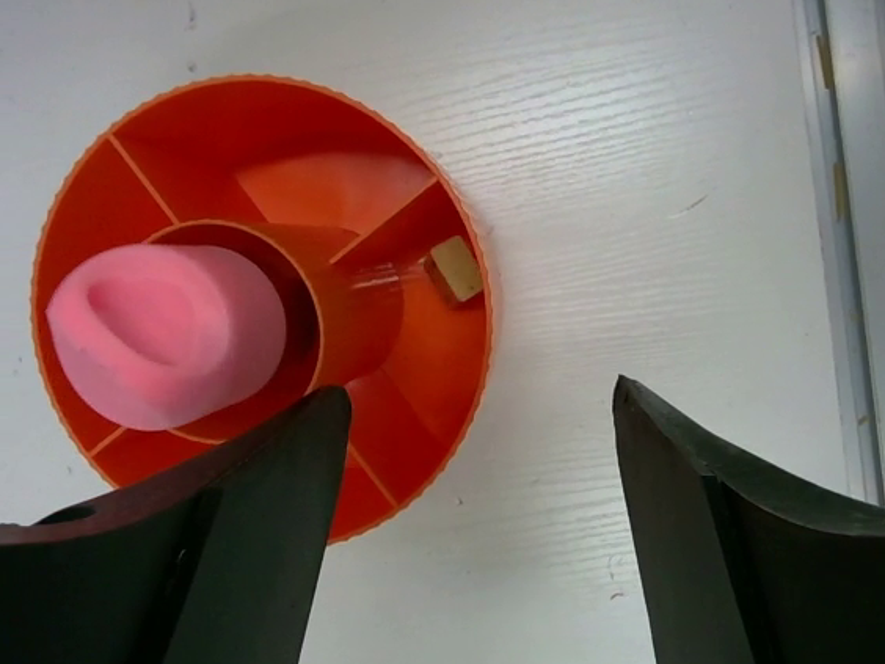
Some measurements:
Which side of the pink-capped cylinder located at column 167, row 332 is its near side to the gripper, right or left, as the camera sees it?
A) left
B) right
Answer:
B)
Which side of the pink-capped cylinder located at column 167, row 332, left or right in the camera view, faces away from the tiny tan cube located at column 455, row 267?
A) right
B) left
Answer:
B)
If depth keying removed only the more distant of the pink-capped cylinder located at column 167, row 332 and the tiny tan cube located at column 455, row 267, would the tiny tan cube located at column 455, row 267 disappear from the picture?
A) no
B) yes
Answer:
B)
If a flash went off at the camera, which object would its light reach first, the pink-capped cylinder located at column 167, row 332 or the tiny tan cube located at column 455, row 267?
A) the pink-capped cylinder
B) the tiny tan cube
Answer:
A)
